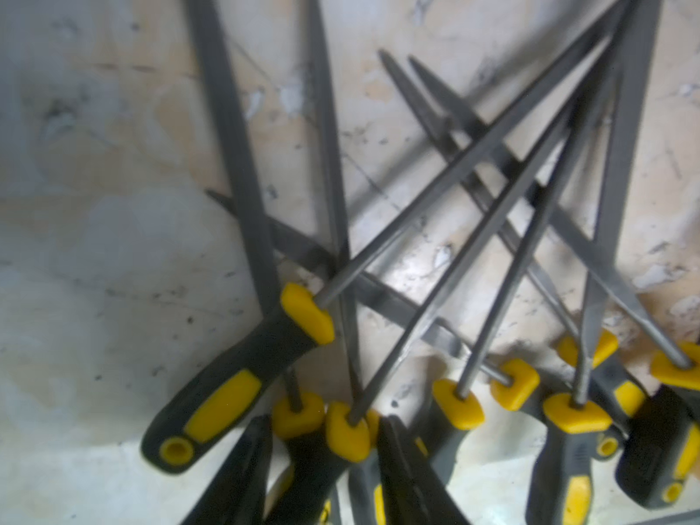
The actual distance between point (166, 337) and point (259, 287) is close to 3.0 cm.
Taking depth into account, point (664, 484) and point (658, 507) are 1.1 cm apart.
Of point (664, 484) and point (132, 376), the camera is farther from point (664, 484).
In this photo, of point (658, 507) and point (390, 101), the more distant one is point (658, 507).
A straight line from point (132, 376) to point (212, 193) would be 5.7 cm long.
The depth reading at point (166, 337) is 7.9 cm.
